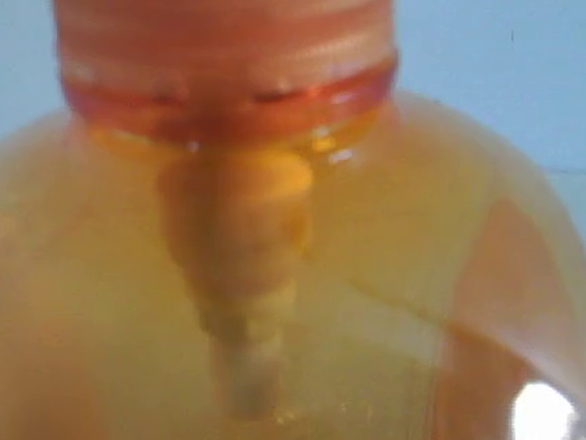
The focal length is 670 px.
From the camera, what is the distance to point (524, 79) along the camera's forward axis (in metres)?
0.46

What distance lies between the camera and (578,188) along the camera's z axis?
1.557 ft

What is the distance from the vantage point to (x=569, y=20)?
43.6cm

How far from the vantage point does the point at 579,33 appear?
44.0 cm

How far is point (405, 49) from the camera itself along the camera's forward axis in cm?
45.9

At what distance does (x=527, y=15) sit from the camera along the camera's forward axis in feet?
1.43

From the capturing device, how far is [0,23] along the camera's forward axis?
0.48 m

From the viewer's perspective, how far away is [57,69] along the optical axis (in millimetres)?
500

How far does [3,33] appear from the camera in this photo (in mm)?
487
